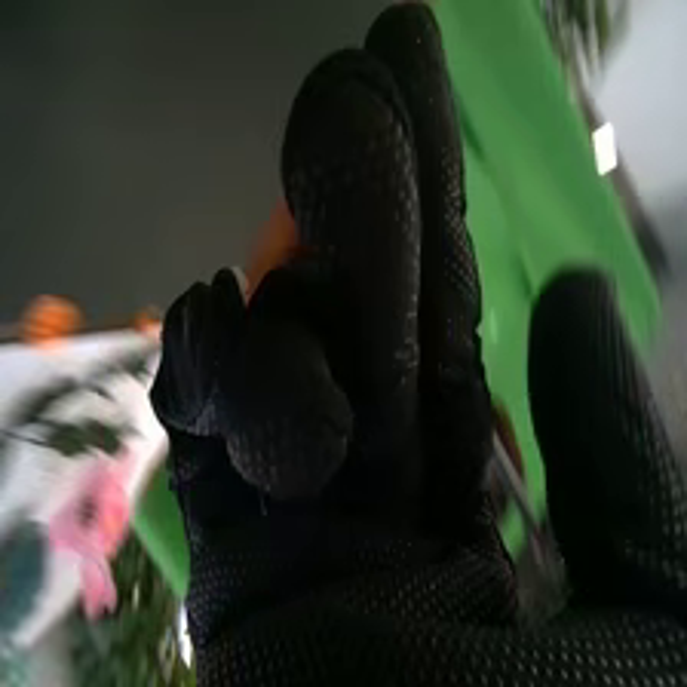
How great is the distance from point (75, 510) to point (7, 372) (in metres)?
0.169

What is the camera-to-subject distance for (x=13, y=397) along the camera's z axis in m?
0.162

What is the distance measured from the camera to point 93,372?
20.8 cm

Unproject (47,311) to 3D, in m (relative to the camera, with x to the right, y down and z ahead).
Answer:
(-0.137, -0.008, 0.157)

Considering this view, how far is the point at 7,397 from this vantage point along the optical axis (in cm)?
15.8

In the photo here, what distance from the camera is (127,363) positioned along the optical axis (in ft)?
0.778

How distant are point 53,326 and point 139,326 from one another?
0.064 m

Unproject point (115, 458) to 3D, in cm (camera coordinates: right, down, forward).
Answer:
(-20.4, 5.8, 30.3)

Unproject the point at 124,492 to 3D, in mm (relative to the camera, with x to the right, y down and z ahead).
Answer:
(-228, 87, 353)

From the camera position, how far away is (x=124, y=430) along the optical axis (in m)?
0.290

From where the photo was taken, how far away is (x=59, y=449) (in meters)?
0.220

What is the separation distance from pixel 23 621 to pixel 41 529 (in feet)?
0.137

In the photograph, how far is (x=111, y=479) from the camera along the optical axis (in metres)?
0.312

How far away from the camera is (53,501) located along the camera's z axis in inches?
9.84

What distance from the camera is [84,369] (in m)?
0.197
